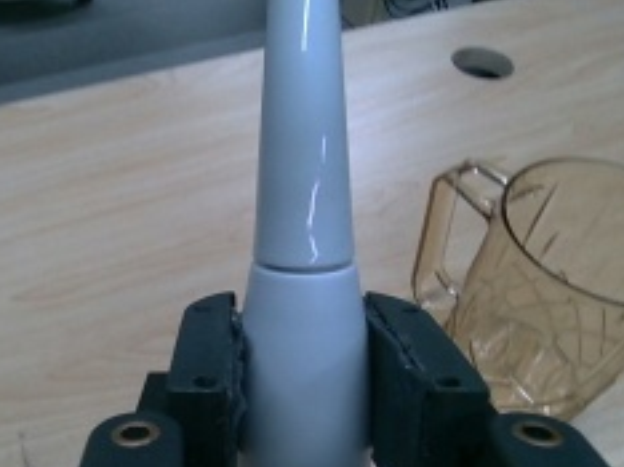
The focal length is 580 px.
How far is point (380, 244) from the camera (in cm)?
33.4
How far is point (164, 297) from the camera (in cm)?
30.9
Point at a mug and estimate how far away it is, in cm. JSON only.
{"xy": [580, 292], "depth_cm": 18.4}
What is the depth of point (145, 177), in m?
0.366
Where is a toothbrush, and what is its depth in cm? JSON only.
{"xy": [302, 337], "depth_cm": 8.9}
